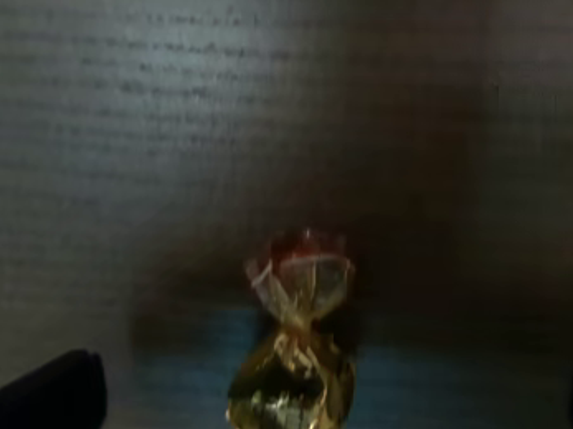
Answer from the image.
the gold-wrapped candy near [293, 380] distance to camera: 92 mm
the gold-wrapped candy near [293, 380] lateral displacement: left 9 mm
